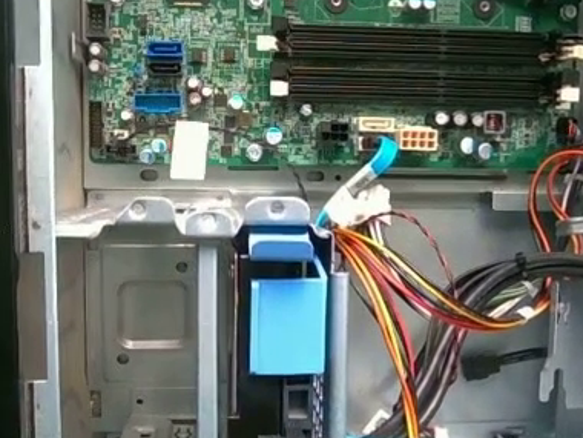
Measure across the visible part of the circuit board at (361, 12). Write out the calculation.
Real span ≈ 23.9 cm
Edges: (88, 12), (577, 12)
Apparent span = 577 - 88 = 489 px
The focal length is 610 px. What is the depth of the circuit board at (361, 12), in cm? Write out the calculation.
Depth = focal length · real span / apparent span = 610 · 23.9 / 489 = 29.8 cm
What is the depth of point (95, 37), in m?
0.278
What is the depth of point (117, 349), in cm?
31.5
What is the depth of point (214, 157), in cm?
29.5
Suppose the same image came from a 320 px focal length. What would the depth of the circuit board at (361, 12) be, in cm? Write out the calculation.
Depth = focal length · real span / apparent span = 320 · 23.9 / 489 = 15.6 cm
